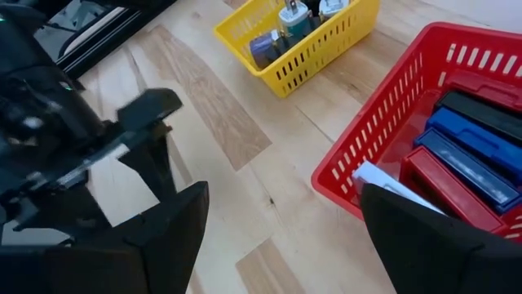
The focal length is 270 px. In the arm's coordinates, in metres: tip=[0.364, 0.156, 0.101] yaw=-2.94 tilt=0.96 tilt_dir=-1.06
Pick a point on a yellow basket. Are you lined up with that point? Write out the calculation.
Yellow basket: pixel (254, 19)
Spot straight below the gripper: (334, 245)
Gap right in the picture ≈ -0.051 m
Gap up in the picture ≈ 0.250 m
Picture right, in the arm's axes = (cos(yaw), sin(yaw)) = (cos(-2.94), sin(-2.94)) = (-0.980, -0.200)
Picture up, in the arm's axes = (-sin(yaw), cos(yaw)) = (0.200, -0.980)
Move = gap right * picture right + gap up * picture up = -0.051 * (-0.980, -0.200) + 0.250 * (0.200, -0.980) = (0.100, -0.235) m
New position = tip + move = (0.364, 0.156) + (0.100, -0.235) = (0.464, -0.079) m
Distance to move = sqrt(0.100^2 + (-0.235)^2) = 0.255 m
Lined up (within 0.02 m)? 0.255 >= 0.02, so no
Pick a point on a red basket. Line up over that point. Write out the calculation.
Red basket: pixel (453, 51)
Spot straight below the gripper: (334, 245)
Gap right in the picture ≈ 0.109 m
Gap up in the picture ≈ 0.120 m
Picture right, in the arm's axes = (cos(yaw), sin(yaw)) = (cos(-2.94), sin(-2.94)) = (-0.980, -0.200)
Picture up, in the arm's axes = (-sin(yaw), cos(yaw)) = (0.200, -0.980)
Move = gap right * picture right + gap up * picture up = 0.109 * (-0.980, -0.200) + 0.120 * (0.200, -0.980) = (-0.083, -0.139) m
New position = tip + move = (0.364, 0.156) + (-0.083, -0.139) = (0.281, 0.017) m
Distance to move = sqrt((-0.083)^2 + (-0.139)^2) = 0.162 m
Lined up to begin with (within 0.02 m)? 0.162 >= 0.02, so no
